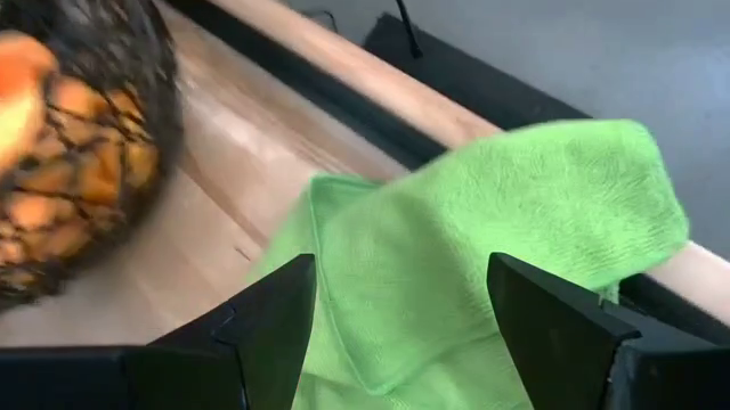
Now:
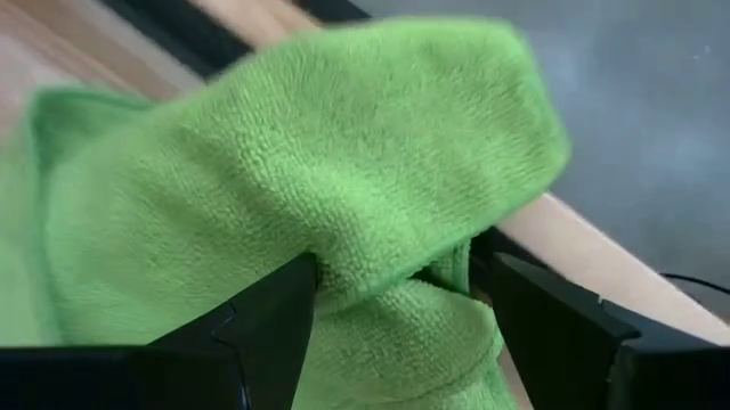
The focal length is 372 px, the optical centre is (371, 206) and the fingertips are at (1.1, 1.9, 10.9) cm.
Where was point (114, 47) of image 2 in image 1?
[353, 152]
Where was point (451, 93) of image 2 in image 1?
[588, 179]
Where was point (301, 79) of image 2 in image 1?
[481, 164]
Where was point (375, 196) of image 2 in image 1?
[524, 247]
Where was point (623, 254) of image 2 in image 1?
out of view
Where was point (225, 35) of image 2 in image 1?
[427, 139]
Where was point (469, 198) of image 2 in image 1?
[597, 258]
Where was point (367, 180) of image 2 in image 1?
[520, 235]
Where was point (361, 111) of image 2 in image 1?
[519, 186]
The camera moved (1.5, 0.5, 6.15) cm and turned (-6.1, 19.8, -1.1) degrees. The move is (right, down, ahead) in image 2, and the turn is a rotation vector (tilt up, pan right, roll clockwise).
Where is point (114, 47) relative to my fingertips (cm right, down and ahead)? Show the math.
In image 1: (353, 152)
Lens distortion: small
Corrected for the turn = (353, 152) rotated by (6.1, -19.8, 1.1) degrees = (216, 102)
Parallax in x = 216 - 114 = 102 px
Pixels from centre = 216 - 371 = -155 px
Depth = (focal length · move right - pixels from centre · move ahead) / parallax = (372 · 1.5 - (-155) · 6.15) / 102 = (558 - (-953.25)) / 102 = 1511.25 / 102 = 14.8 cm
Right of the camera ≈ -10.4 cm
Down from the camera ≈ -6.5 cm
From the fingertips = (right, down, depth) - fingertips = (-10.4, -6.5, 14.8) - (1.1, 1.9, 10.9) = (-11.5, -8.4, 3.9) cm
Between the fingers? no
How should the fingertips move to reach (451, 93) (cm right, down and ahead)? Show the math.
In image 1: (588, 179)
Lens distortion: small
Corrected for the turn = (588, 179) rotated by (6.1, -19.8, 1.1) degrees = (442, 147)
Parallax in y = 147 - 93 = 54 px
Pixels from centre = 147 - 206 = -59 px
Depth = (focal length · move down - pixels from centre · move ahead) / parallax = (372 · 0.5 - (-59) · 6.15) / 54 = (186 - (-362.85)) / 54 = 548.85 / 54 = 10.2 cm
Right of the camera = (x - centre x) · depth / focal length = (451 - 371) · 10.2 / 372 = 2.2 cm
Down from the camera = (y - centre y) · depth / focal length = (93 - 206) · 10.2 / 372 = -3.1 cm
From the fingertips = (right, down, depth) - fingertips = (2.2, -3.1, 10.2) - (1.1, 1.9, 10.9) = (1.1, -5.0, -0.7) cm
Between the fingers? no
